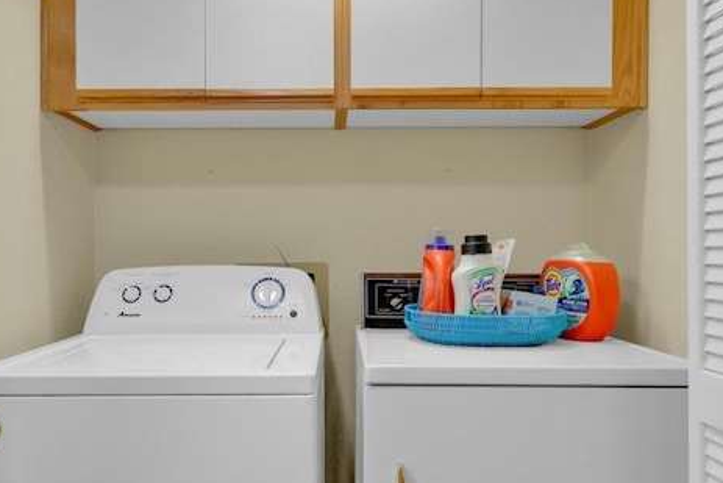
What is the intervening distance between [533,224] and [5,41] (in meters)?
1.57

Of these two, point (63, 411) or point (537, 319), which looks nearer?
point (63, 411)

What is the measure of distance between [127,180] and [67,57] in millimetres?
462

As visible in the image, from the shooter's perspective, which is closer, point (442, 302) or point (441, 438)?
point (441, 438)

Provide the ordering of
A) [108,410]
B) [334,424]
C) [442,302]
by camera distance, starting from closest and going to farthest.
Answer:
[108,410]
[442,302]
[334,424]

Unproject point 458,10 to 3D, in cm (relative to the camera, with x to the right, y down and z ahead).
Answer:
(25, -60, 156)

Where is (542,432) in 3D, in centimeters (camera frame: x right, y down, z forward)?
(34, 36, 111)

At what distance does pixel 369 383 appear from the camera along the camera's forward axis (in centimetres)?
111

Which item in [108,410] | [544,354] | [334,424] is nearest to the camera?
[108,410]

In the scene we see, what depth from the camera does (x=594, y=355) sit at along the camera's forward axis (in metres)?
1.27

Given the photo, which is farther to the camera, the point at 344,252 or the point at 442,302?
the point at 344,252

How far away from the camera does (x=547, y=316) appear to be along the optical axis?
4.43ft

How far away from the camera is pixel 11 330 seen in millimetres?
1363

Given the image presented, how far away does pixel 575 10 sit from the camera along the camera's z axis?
5.16ft

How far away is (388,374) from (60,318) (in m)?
1.06

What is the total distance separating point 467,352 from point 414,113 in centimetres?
74

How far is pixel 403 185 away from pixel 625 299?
2.42 feet

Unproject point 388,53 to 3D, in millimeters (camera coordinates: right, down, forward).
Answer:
(67, -490, 1555)

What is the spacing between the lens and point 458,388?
43.6 inches

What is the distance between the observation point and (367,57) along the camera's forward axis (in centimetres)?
155

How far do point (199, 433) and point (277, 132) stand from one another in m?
1.13

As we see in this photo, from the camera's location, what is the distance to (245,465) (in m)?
1.01

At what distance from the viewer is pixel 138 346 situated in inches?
55.2
